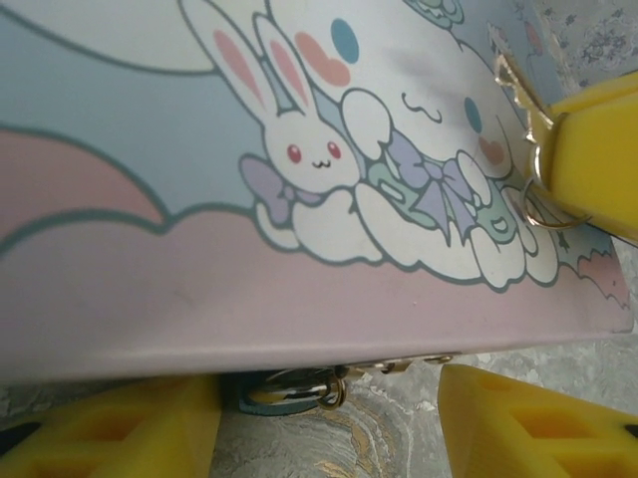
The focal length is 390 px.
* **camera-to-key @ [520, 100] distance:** 6.3 centimetres
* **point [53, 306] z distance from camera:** 2.5 centimetres
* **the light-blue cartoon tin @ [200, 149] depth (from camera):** 3.7 centimetres
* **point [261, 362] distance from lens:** 3.5 centimetres
